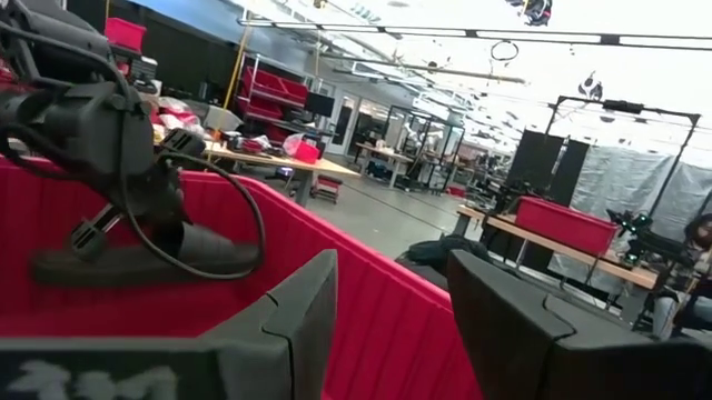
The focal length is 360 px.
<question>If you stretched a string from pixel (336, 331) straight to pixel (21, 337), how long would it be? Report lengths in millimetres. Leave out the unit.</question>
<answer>353</answer>
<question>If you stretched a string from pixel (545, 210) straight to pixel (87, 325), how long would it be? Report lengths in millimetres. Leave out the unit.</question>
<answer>2697</answer>
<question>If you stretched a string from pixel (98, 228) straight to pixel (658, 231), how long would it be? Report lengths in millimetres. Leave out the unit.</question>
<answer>3355</answer>
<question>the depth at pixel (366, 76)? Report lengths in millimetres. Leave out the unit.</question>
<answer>6167</answer>
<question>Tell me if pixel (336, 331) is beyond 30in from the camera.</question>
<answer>no</answer>
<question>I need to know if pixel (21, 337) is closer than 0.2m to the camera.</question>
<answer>no</answer>
